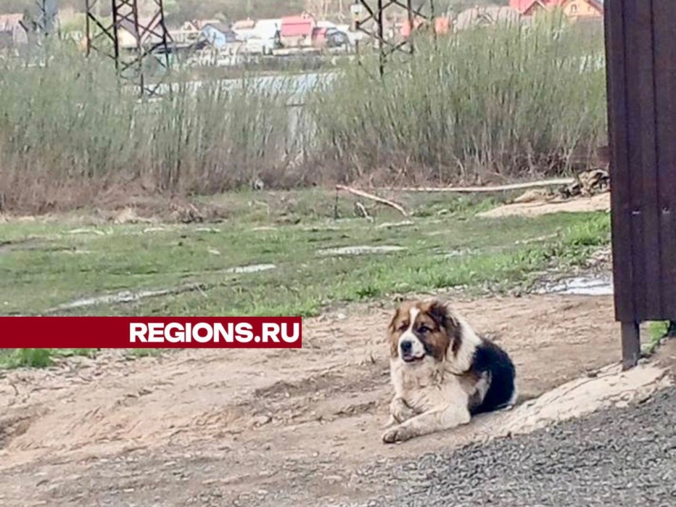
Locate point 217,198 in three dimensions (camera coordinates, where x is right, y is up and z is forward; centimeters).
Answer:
(-194, 89, 2373)

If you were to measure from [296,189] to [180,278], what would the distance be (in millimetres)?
10575

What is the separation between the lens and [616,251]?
289 inches

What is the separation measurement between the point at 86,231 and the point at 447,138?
779cm

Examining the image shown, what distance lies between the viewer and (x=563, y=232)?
54.4 ft

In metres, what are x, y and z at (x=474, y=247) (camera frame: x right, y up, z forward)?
(1.52, 0.07, 16.44)

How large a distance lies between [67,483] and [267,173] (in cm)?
1841

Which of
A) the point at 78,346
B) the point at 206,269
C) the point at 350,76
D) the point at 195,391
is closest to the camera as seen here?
the point at 195,391

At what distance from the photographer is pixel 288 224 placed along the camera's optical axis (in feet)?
68.1

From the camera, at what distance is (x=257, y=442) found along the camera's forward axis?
7.81 meters

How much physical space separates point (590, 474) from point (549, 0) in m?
23.5

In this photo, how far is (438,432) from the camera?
24.8ft

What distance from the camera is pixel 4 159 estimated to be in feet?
73.5

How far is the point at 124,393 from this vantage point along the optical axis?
365 inches

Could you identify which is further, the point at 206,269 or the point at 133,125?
the point at 133,125

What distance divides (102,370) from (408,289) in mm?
3344

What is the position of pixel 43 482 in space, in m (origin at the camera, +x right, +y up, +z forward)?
(-1.47, -1.14, 7.36)

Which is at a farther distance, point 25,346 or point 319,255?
point 319,255

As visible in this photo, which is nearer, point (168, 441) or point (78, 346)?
point (168, 441)

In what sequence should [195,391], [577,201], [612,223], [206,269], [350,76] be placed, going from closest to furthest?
1. [612,223]
2. [195,391]
3. [206,269]
4. [577,201]
5. [350,76]

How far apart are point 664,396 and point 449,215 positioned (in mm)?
14158

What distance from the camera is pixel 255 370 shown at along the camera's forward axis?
9.62 m

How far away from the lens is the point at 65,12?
4116cm
